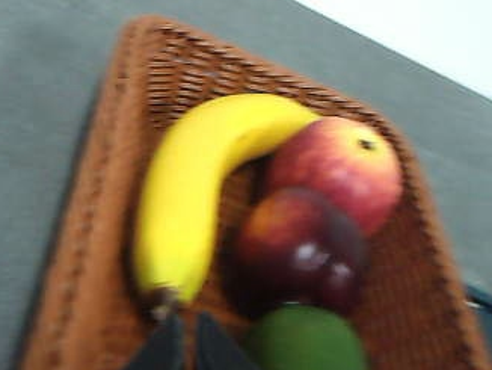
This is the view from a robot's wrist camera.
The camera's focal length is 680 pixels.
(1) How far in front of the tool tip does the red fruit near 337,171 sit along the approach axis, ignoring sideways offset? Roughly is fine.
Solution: Roughly 219 mm.
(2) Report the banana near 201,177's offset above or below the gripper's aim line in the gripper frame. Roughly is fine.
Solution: The gripper's vertical error to the banana near 201,177, expressed in its own frame, is 44 mm down.
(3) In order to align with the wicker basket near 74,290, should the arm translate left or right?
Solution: Confirmed: left.
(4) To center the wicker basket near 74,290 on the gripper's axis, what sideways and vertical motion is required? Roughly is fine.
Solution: Aligning the claw with the wicker basket near 74,290 in the gripper's frame takes 39 mm to the left and 46 mm down.
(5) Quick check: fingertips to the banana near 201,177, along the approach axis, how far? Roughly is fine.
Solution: That'd be 194 mm.
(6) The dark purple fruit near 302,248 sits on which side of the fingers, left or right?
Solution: Right!
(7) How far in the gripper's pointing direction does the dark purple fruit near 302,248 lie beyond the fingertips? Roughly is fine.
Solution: 165 mm more.
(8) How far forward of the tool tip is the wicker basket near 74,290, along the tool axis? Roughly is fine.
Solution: 94 mm.
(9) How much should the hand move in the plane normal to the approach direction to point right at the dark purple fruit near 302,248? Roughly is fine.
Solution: You'd move 49 mm to the right and 67 mm down.
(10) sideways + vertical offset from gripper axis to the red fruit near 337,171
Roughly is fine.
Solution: The sideways and vertical offset from the gripper's axis to the red fruit near 337,171 is 74 mm to the right and 51 mm down.
